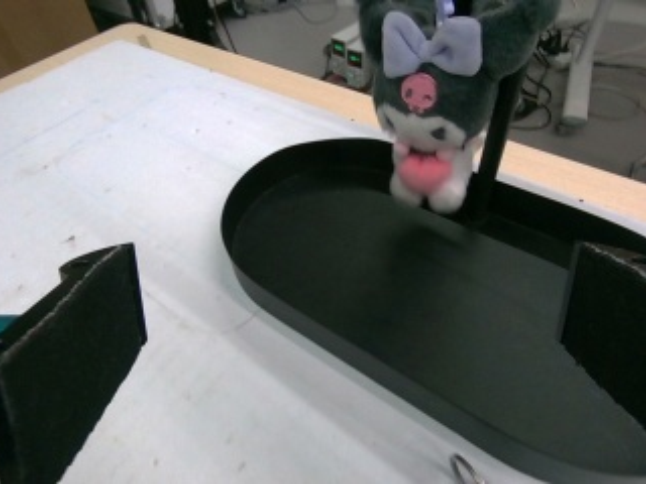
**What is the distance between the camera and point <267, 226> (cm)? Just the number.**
32.2

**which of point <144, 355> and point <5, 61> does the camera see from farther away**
point <5, 61>

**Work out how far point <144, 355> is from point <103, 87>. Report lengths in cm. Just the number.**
37.0

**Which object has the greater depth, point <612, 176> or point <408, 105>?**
point <612, 176>

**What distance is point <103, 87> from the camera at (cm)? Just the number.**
49.3

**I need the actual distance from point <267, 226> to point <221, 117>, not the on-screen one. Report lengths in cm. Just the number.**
16.7

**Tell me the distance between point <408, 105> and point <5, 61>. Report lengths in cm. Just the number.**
194.3

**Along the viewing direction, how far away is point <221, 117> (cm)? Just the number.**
43.0

